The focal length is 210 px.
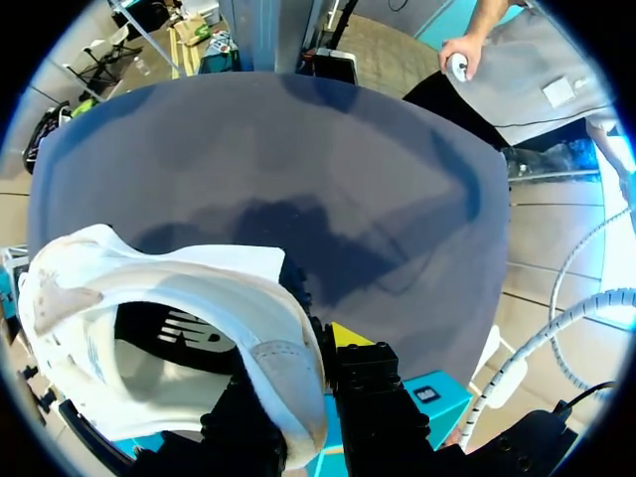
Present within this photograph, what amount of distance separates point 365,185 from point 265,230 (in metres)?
0.183

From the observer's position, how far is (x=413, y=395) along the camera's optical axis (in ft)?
1.124

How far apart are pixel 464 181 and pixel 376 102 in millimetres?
274

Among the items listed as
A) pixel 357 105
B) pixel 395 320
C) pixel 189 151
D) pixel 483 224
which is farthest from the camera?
pixel 483 224

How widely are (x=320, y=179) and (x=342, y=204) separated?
54 mm

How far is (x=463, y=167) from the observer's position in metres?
0.392

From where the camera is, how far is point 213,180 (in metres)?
0.298

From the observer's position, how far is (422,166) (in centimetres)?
36.8

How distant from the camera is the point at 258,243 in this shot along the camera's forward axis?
320mm

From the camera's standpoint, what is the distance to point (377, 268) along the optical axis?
36.0 centimetres

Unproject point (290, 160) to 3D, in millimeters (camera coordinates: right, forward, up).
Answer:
(-41, 319, 134)

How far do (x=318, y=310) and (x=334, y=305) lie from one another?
0.029 metres

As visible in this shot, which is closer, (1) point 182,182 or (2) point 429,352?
(1) point 182,182

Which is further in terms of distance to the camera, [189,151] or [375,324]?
[375,324]

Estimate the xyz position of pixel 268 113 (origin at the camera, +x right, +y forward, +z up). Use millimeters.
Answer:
(-82, 305, 223)

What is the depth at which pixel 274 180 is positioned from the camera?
1.041ft

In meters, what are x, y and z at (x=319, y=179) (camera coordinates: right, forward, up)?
(0.005, 0.331, 0.104)

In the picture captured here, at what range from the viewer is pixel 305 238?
33.3 centimetres

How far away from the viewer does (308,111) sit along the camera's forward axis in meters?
0.318

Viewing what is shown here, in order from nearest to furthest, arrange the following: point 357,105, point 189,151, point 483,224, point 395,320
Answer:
point 189,151 < point 357,105 < point 395,320 < point 483,224

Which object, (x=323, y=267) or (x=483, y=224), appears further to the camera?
(x=483, y=224)

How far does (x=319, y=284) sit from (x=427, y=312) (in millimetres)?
256

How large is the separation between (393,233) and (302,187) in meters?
0.178
